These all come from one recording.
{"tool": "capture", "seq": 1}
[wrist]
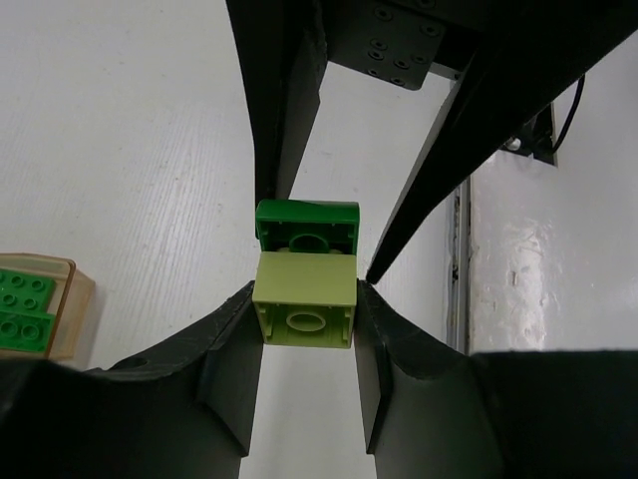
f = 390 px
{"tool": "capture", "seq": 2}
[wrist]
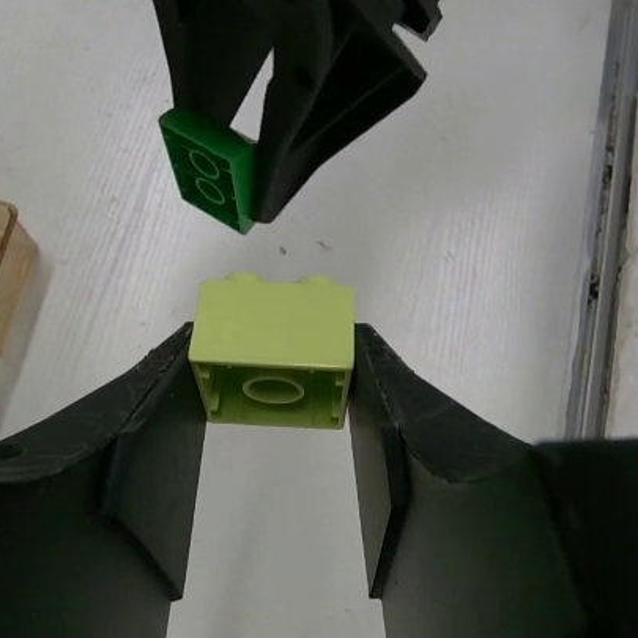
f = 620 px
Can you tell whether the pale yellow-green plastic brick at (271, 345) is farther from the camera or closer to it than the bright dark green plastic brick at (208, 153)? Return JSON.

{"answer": "closer"}

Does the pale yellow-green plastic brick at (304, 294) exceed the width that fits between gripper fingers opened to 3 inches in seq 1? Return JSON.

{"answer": false}

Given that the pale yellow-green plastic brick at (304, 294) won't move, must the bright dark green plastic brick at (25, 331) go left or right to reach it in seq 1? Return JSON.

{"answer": "right"}

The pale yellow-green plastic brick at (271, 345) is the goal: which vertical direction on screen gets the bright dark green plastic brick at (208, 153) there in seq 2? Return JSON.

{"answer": "down"}

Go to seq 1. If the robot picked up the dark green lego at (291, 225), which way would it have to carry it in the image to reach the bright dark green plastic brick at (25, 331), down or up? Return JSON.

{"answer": "down"}

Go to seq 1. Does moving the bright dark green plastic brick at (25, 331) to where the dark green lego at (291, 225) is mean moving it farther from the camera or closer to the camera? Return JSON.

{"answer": "closer"}

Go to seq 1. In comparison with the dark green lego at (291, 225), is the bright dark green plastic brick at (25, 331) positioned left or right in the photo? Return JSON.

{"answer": "left"}

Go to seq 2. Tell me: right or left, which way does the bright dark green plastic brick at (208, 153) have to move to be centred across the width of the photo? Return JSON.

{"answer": "right"}

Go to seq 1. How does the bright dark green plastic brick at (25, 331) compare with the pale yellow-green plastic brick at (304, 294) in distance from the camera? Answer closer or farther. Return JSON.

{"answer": "farther"}

